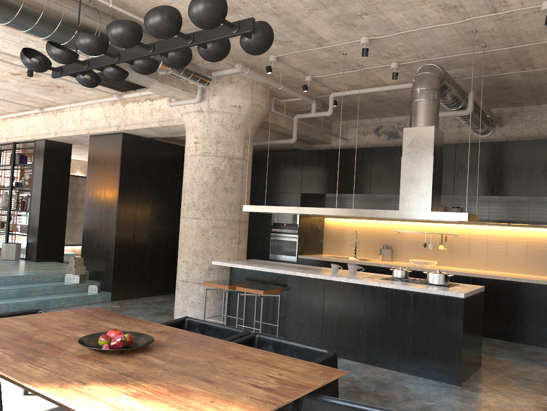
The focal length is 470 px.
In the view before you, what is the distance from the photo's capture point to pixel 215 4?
7.18ft

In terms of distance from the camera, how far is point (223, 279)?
279 inches

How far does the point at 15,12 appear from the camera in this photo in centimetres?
413

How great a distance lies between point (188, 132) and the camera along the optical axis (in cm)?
733

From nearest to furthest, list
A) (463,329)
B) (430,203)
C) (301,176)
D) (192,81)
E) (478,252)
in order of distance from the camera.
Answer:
(463,329) → (430,203) → (192,81) → (478,252) → (301,176)

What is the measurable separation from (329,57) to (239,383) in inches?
195

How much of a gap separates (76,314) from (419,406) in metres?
3.04

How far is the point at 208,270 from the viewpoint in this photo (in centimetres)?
702

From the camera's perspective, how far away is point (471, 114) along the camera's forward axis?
7.16m

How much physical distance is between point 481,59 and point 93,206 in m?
6.91

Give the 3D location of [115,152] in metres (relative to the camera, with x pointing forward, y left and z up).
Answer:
(8.60, 2.87, 0.96)

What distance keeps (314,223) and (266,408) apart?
783cm

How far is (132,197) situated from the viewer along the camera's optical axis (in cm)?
871

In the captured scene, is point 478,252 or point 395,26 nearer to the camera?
point 395,26

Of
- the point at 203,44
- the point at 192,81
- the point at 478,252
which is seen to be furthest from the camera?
the point at 478,252

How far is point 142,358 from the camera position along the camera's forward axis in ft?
8.71

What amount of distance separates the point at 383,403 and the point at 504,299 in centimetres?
382

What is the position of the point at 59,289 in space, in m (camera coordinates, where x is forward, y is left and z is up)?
(7.97, 3.60, -1.41)

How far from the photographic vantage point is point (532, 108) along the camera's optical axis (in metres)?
8.01

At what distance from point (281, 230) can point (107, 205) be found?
336 centimetres

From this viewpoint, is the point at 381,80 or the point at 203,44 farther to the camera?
the point at 381,80

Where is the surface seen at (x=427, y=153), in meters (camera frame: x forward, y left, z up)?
(5.48, -1.78, 0.60)
